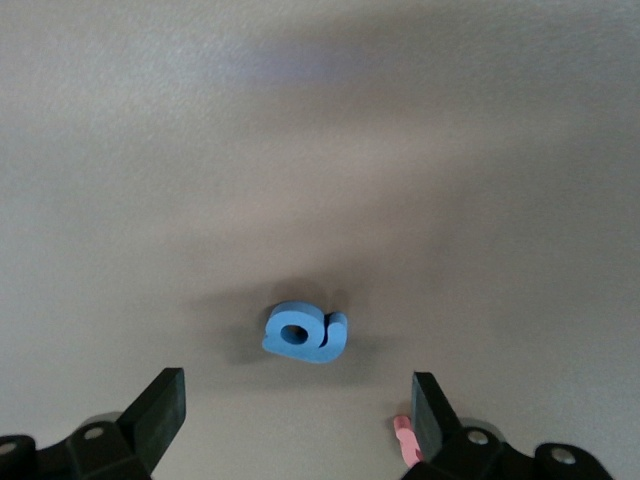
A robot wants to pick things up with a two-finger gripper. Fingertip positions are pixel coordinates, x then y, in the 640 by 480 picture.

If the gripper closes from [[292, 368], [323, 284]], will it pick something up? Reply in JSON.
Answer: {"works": true}

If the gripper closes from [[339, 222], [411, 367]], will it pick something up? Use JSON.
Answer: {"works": false, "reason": "misses"}

